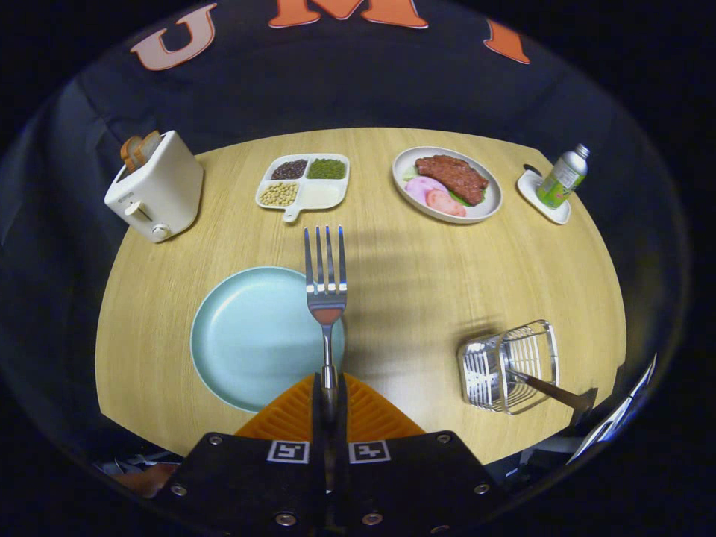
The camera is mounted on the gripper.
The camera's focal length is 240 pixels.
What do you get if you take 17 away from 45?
Taking 17 away from 45 leaves 28.
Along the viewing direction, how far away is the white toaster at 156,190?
26.6 cm.
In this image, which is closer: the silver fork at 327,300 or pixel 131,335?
The silver fork at 327,300.
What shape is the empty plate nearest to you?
It is round.
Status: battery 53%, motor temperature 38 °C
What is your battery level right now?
53%
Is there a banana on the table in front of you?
No, I don't see a banana on the table.
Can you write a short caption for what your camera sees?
A gripper holds a fork over a wooden table set with food, a toaster and tableware.
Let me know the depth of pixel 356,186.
41.0 cm.
